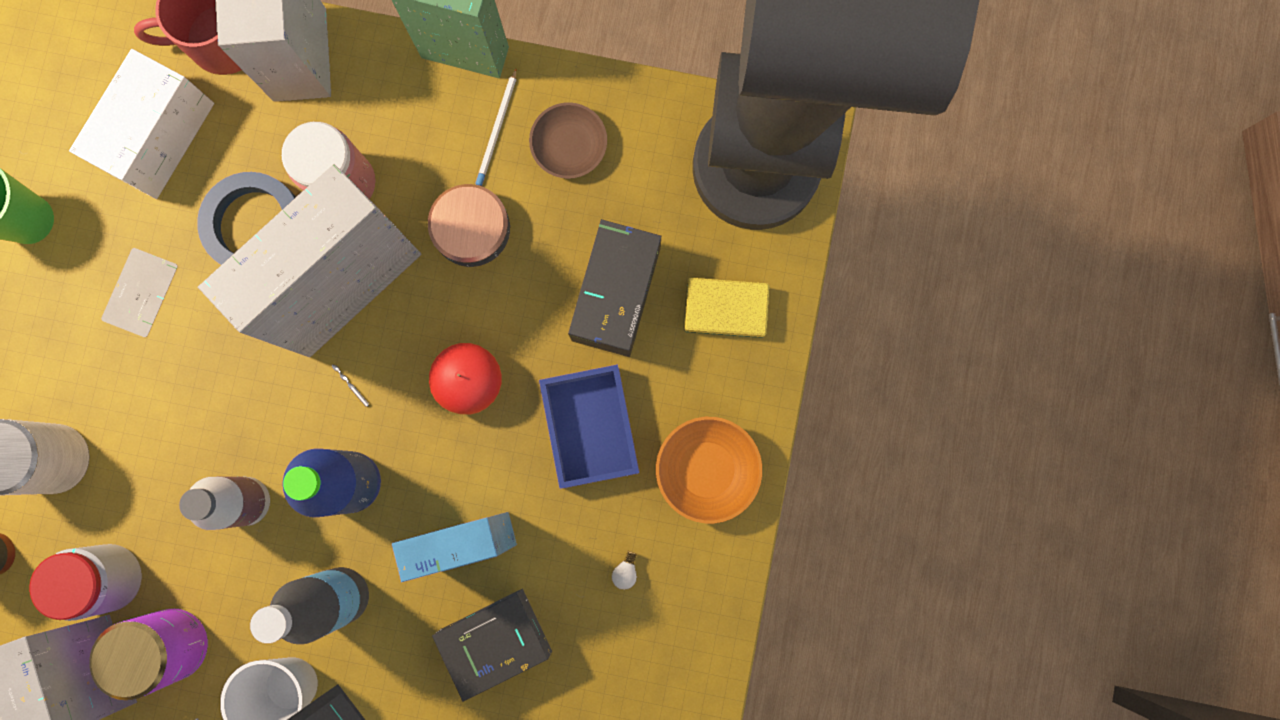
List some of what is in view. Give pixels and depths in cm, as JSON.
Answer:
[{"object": "cup", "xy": [268, 690], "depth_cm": 115.8}, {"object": "bottle", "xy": [330, 482], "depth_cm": 104.0}]

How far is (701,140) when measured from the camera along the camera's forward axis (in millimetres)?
1188

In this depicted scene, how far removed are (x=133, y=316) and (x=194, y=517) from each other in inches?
11.06

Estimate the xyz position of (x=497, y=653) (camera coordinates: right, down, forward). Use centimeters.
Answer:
(-14.3, 29.5, 111.4)

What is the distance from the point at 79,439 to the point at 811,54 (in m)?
0.93

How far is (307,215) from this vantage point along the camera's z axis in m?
1.00

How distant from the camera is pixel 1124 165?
216.6 centimetres

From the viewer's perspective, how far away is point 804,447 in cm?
210.9

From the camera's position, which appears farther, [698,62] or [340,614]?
[698,62]

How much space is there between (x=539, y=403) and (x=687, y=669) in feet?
1.05

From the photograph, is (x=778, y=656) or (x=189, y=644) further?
(x=778, y=656)

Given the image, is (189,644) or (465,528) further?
(189,644)

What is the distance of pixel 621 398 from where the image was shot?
115.9 centimetres

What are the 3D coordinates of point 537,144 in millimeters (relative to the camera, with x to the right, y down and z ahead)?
(-112, -235, 1211)

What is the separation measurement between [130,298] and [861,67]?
91.1 cm

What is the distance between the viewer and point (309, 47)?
45.46 inches

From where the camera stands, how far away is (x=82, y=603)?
107.3cm

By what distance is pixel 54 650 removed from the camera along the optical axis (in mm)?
1046
